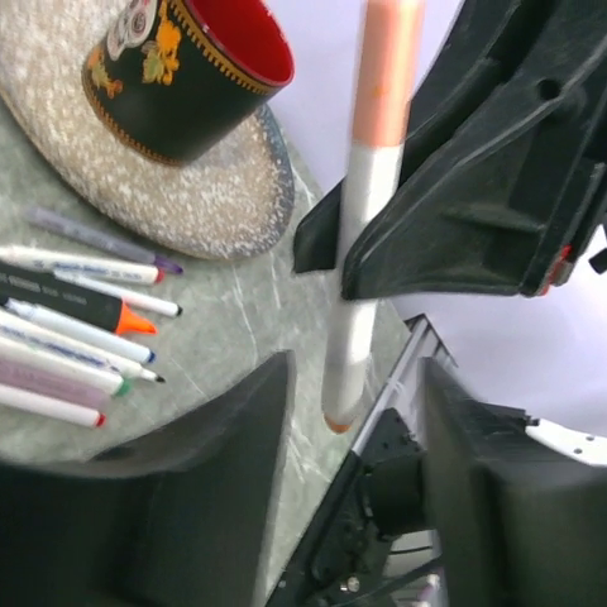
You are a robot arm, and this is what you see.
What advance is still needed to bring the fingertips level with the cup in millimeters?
234
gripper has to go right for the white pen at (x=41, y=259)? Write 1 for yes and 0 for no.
0
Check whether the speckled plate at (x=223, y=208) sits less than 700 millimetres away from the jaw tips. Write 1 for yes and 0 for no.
1
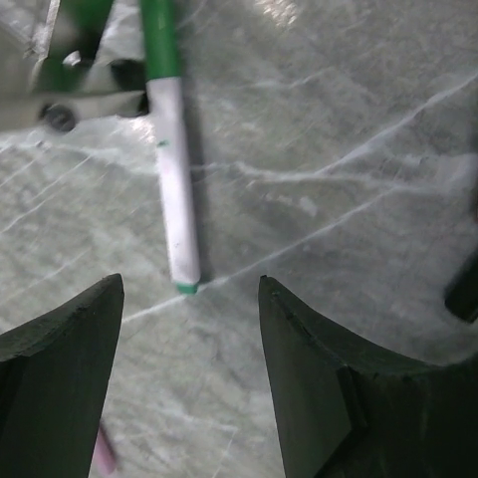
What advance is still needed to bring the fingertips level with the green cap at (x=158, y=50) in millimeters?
62
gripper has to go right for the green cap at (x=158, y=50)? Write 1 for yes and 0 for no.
0
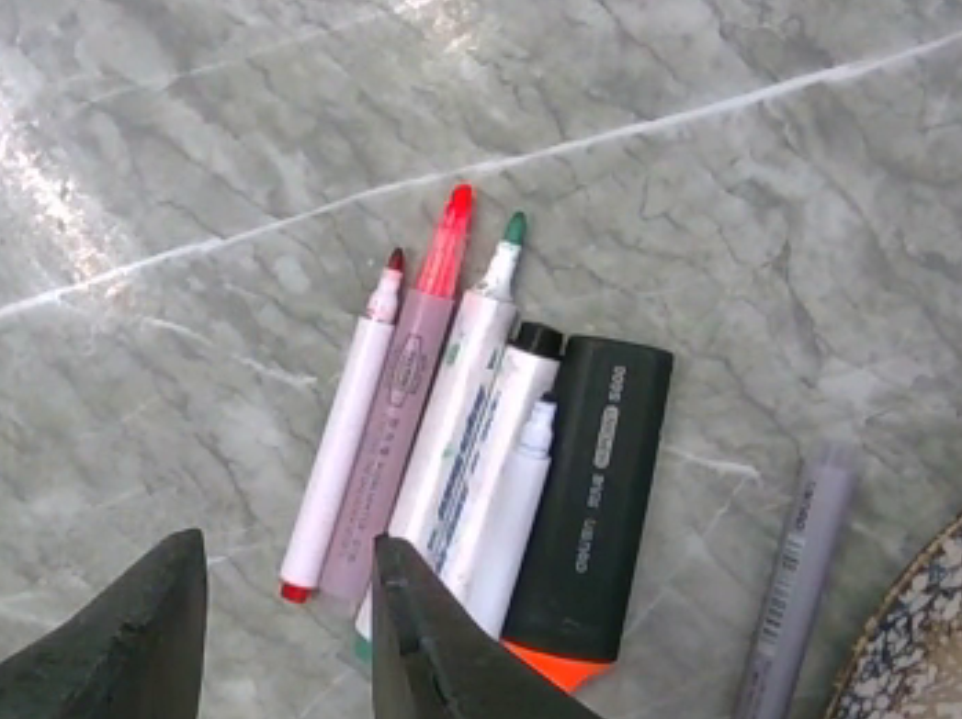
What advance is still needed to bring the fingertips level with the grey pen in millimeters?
65
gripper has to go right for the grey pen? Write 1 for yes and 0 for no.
1
